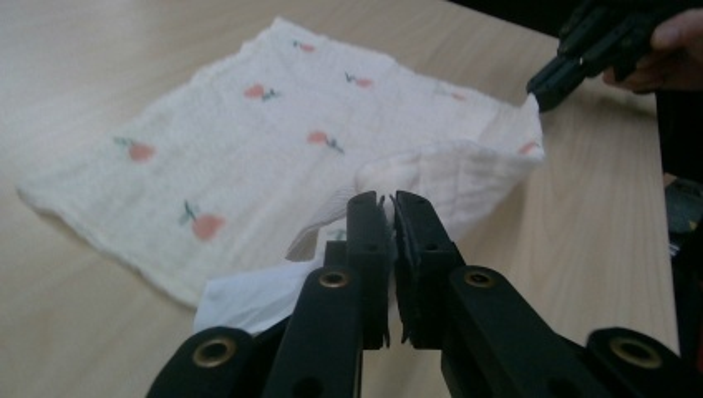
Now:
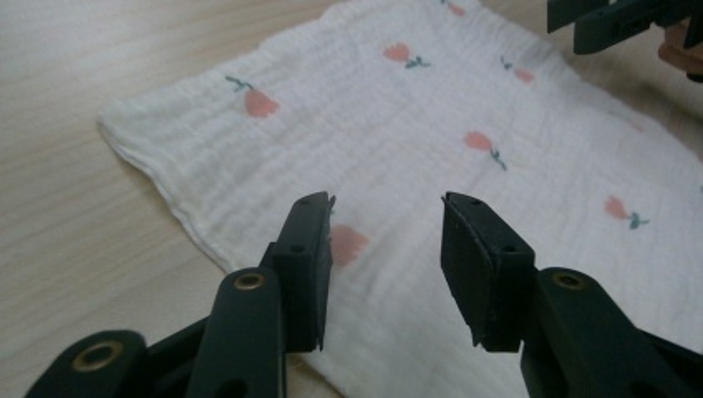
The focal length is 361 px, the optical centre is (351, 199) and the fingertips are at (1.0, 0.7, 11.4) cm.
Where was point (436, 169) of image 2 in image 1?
[283, 164]
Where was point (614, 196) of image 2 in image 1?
[433, 151]
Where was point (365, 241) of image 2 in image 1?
[223, 222]
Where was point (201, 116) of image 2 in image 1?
[95, 169]
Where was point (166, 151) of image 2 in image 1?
[70, 197]
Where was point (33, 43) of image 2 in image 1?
out of view
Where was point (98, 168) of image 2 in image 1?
[21, 219]
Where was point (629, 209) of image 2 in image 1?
[444, 158]
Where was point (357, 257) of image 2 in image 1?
[217, 233]
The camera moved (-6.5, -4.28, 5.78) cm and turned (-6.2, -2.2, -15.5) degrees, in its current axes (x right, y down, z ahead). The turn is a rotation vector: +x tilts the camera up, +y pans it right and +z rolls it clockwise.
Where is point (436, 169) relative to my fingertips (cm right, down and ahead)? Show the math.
Same point in image 1: (283, 164)
Lens distortion: small
Corrected for the turn = (283, 164) rotated by (6.2, 2.2, 15.5) degrees = (313, 109)
Disparity in x = 313 - 436 = -123 px
Pixels from centre = 313 - 351 = -38 px
Depth = (focal length * move right - pixels from centre * move ahead) / disparity = (361 * (-6.5) - (-38) * 5.78) / (-123) = (-2346.5 - (-219.64)) / (-123) = -2126.86 / (-123) = 17.3 cm
Right of the camera = (x - centre x) * depth / focal length = (436 - 351) * 17.3 / 361 = 4.1 cm
Down from the camera = (y - centre y) * depth / focal length = (169 - 199) * 17.3 / 361 = -1.4 cm
Offset = (right, down, depth) - fingertips = (4.1, -1.4, 17.3) - (1.0, 0.7, 11.4) = (3.1, -2.1, 5.9) cm
If I closed now, would that point be between the fingertips? no
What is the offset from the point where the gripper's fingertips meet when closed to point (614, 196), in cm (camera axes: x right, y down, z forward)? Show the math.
Same point in image 1: (433, 151)
Lens distortion: small
Corrected for the turn = (433, 151) rotated by (6.2, 2.2, 15.5) degrees = (465, 137)
Disparity in x = 465 - 614 = -149 px
Pixels from centre = 465 - 351 = 114 px
Depth = (focal length * move right - pixels from centre * move ahead) / disparity = (361 * (-6.5) - 114 * 5.78) / (-149) = (-2346.5 - 658.92) / (-149) = -3005.42 / (-149) = 20.2 cm
Right of the camera ~ 14.9 cm
Down from the camera ~ -0.2 cm
Offset = (right, down, depth) - fingertips = (14.9, -0.2, 20.2) - (1.0, 0.7, 11.4) = (13.9, -0.9, 8.8) cm
If I closed now, would that point be between the fingertips? no
